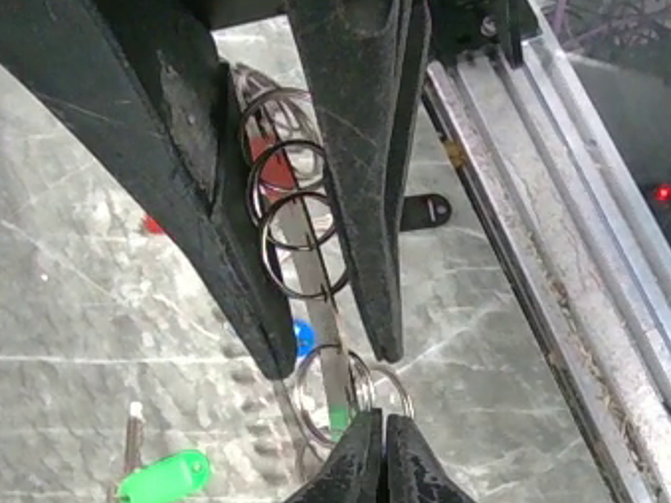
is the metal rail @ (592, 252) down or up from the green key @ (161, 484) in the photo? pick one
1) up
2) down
1
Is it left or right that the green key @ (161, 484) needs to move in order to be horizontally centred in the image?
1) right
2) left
1
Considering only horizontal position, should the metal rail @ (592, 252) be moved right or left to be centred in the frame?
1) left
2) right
1
